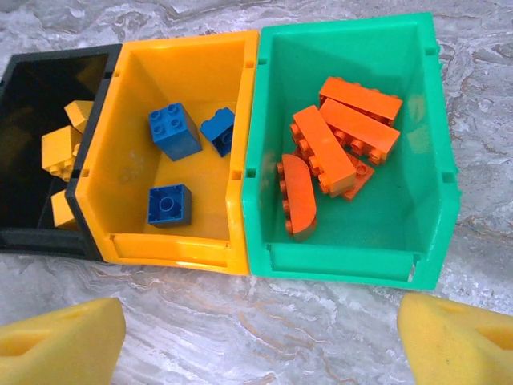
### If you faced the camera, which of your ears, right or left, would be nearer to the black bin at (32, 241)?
right

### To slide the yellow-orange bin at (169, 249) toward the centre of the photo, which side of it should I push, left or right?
left

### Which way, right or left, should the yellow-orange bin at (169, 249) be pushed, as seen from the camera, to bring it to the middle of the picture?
right

